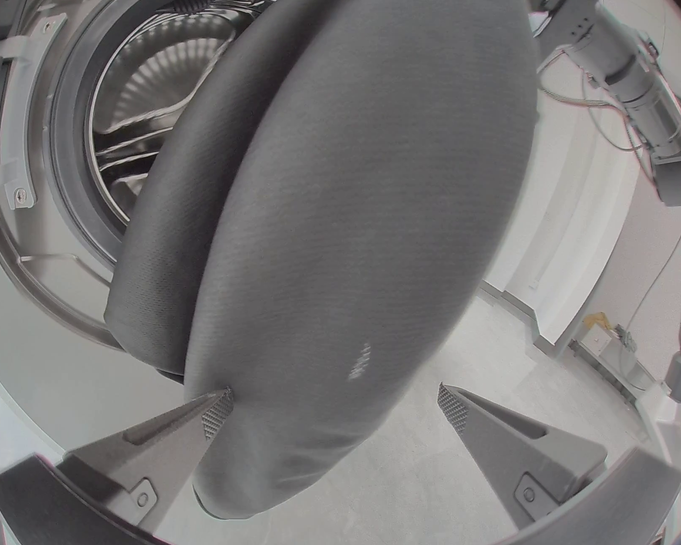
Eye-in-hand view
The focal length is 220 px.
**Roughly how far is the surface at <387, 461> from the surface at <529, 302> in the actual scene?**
2510 mm.

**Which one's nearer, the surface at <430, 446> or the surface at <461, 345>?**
The surface at <430, 446>.

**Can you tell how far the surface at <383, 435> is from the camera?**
420 mm.

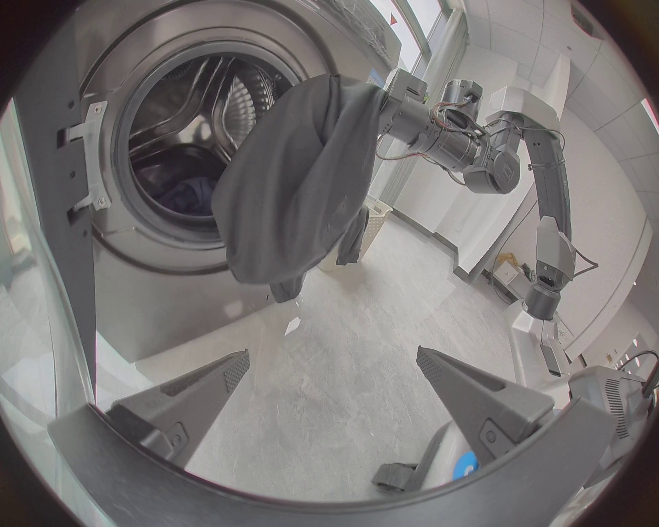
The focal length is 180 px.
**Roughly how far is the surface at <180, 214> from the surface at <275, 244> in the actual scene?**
223 mm.

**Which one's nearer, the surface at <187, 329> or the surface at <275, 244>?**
The surface at <275, 244>.

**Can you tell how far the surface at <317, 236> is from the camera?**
216 mm.

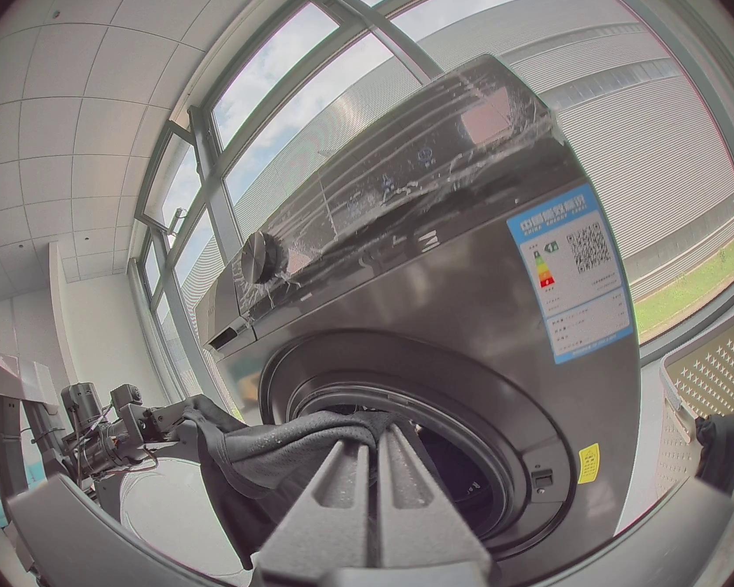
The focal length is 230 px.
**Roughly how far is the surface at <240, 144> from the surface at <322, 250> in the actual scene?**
1719 mm.

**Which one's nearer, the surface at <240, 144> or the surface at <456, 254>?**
The surface at <456, 254>.

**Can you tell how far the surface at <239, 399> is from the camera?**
375 mm.

